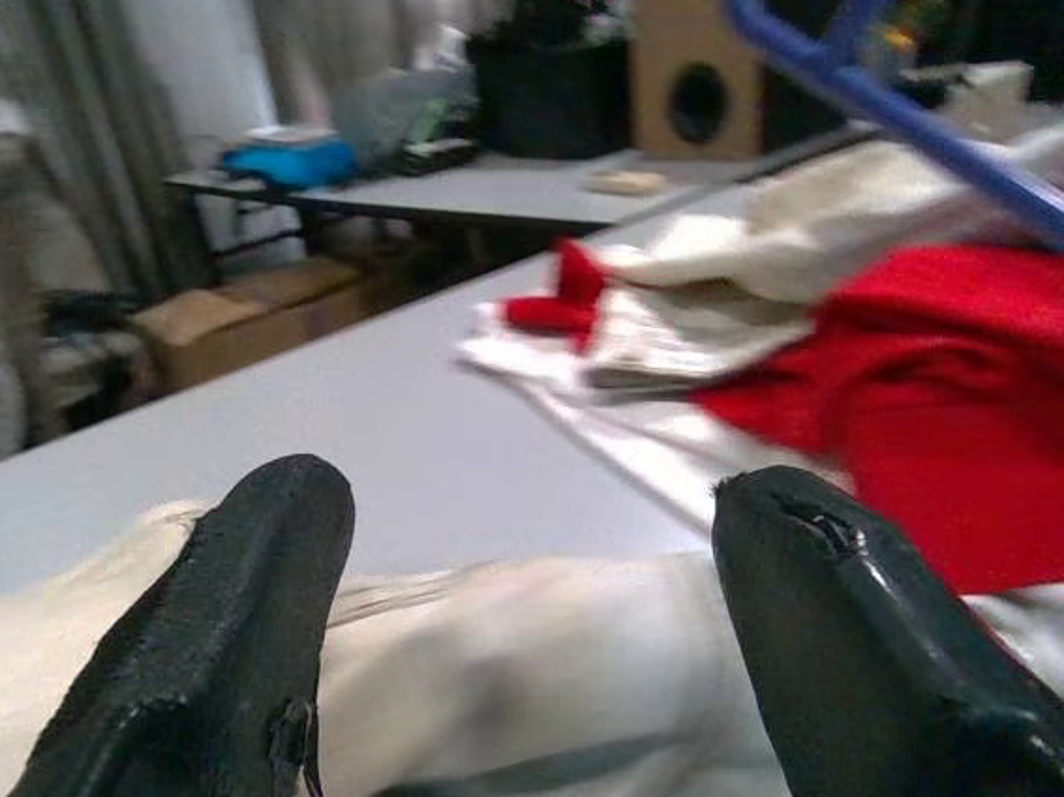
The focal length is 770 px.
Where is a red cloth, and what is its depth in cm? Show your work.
Location: (565, 312)
Edge pixels: (543, 331), (575, 242)
Size in the image = sqrt((575 - 543)^2 + (331 - 242)^2) = 95 px
Actual size ≈ 7.0 cm
Depth = focal length * actual size / size in the image = 770 * 7.0 / 95 = 56.7 cm
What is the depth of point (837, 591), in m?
0.069
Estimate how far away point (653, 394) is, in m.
0.464
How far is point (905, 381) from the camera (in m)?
0.298
